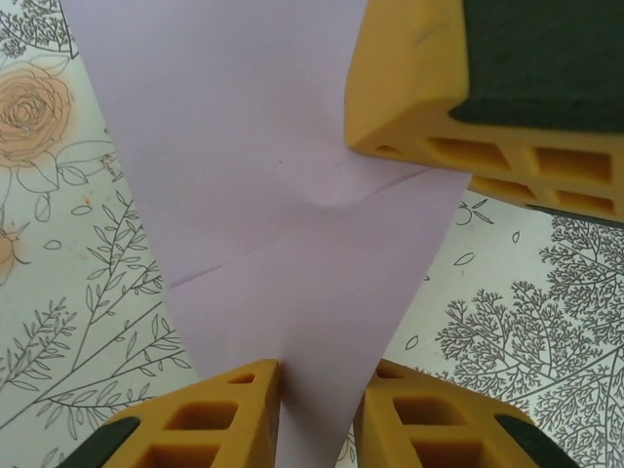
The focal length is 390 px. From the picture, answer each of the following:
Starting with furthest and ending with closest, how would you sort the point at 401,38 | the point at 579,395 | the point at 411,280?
the point at 579,395 → the point at 411,280 → the point at 401,38

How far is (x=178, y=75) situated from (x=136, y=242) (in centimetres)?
6.1

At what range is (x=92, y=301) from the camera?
132 millimetres

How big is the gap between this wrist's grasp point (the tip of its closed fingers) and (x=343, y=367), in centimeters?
1.1

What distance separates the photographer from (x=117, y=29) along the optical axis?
0.145 m

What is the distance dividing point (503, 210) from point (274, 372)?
0.097m

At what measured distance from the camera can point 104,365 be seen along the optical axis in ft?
0.421

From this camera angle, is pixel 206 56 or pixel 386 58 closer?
pixel 386 58

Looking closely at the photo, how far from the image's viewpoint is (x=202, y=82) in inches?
5.27

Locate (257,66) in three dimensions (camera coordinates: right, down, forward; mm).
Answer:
(-17, -57, 129)

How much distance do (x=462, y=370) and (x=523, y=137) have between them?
0.340ft

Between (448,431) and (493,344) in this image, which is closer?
(448,431)

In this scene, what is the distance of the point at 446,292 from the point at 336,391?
0.059 meters

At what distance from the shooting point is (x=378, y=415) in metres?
0.064

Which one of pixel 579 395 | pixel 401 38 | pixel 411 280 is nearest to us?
pixel 401 38

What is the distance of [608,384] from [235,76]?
15.8 centimetres

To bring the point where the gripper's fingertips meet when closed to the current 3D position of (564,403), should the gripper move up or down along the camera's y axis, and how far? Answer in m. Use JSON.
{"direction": "down", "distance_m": 0.019}

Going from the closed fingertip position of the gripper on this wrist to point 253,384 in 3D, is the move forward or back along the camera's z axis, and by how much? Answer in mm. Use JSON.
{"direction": "back", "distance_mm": 17}

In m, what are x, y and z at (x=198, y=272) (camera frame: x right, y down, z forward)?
(-0.036, 0.013, 0.127)

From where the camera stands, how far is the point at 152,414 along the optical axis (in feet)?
0.215

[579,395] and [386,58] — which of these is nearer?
[386,58]

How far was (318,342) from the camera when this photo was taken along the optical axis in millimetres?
92

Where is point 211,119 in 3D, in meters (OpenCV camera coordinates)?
(-0.033, -0.039, 0.131)

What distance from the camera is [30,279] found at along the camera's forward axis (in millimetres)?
134

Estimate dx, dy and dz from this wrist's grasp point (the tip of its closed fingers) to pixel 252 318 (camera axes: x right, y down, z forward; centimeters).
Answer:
(-1.9, -1.0, 2.1)

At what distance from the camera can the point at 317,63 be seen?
0.409 feet
